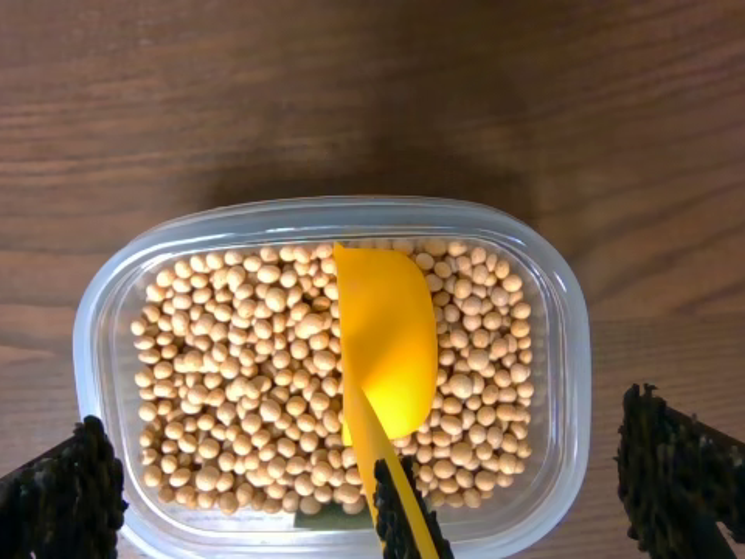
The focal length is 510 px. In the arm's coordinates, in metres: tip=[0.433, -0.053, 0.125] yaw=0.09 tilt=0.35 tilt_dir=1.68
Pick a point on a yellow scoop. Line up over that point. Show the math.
Yellow scoop: pixel (385, 303)
Going straight down, the gripper lands at: (353, 389)
Error right in the picture ≈ 0.009 m
Error up in the picture ≈ 0.023 m
Picture right, in the arm's axes = (cos(yaw), sin(yaw)) = (cos(0.09), sin(0.09)) = (0.996, 0.090)
Picture up, in the arm's axes = (-sin(yaw), cos(yaw)) = (-0.090, 0.996)
Move = error right × picture right + error up × picture up = 0.009 × (0.996, 0.090) + 0.023 × (-0.090, 0.996) = (0.007, 0.024) m
New position = tip + move = (0.433, -0.053) + (0.007, 0.024) = (0.440, -0.029) m
Distance to move = √(0.007² + 0.024²) = 0.025 m
Lined up already (within 0.02 m)? 0.025 ≥ 0.02, so no
